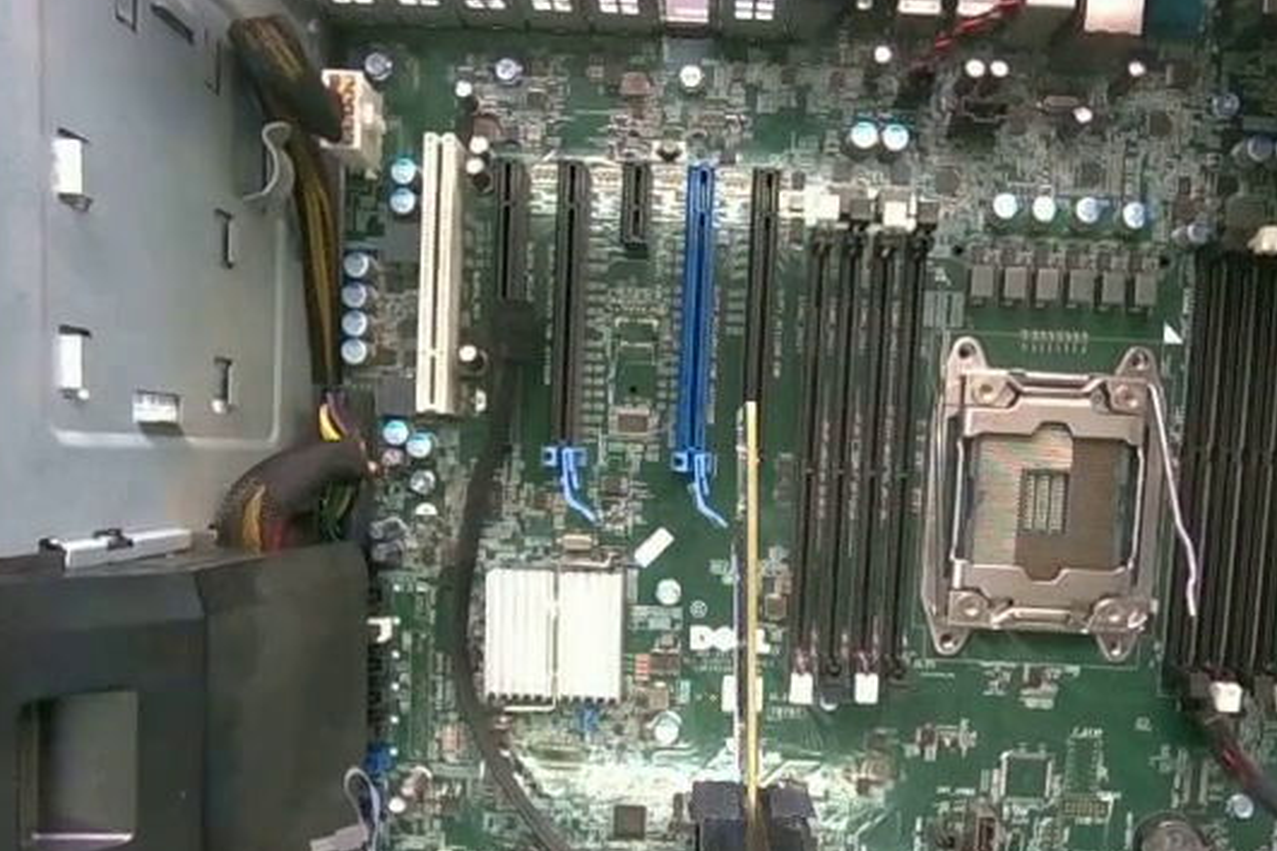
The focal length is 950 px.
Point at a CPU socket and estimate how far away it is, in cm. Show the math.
Position in the image: (1044, 489)
Opposite edges: (1038, 630), (1051, 374)
Size in the image = sqrt((1051 - 1038)**2 + (630 - 374)**2) = 256 px
Physical size ~ 8.3 cm
Distance = focal length * physical size / size in the image = 950 * 8.3 / 256 = 30.8 cm
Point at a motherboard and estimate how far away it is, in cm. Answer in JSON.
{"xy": [1006, 280], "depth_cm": 30.0}
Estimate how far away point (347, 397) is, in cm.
28.8
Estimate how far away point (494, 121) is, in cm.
30.3
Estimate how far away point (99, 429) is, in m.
0.20
